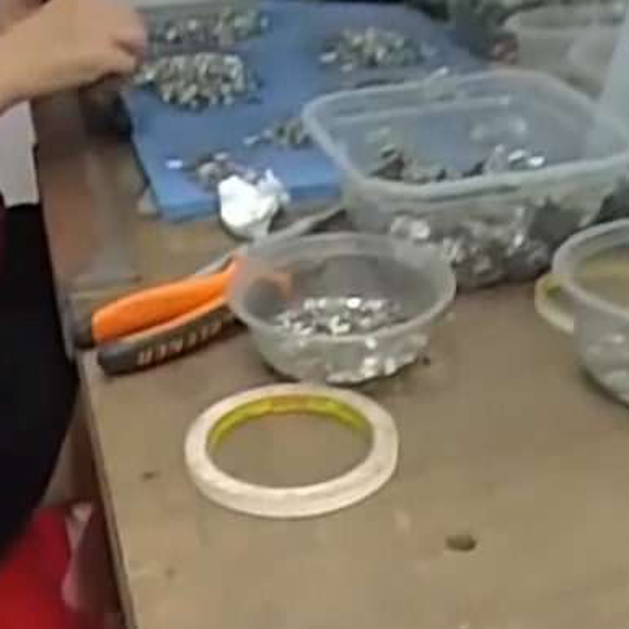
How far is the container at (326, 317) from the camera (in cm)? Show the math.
Opposite edges: (226, 295), (454, 295)
True span ≈ 12.3 cm
Span in the image = 454 - 226 = 228 px
Focal length ≈ 1260 px
Depth = focal length * true span / span in the image = 1260 * 12.3 / 228 = 68.0 cm
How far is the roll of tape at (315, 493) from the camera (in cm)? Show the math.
Opposite edges: (183, 450), (398, 450)
True span ≈ 10.1 cm
Span in the image = 398 - 183 = 215 px
Depth = focal length * true span / span in the image = 1260 * 10.1 / 215 = 59.2 cm
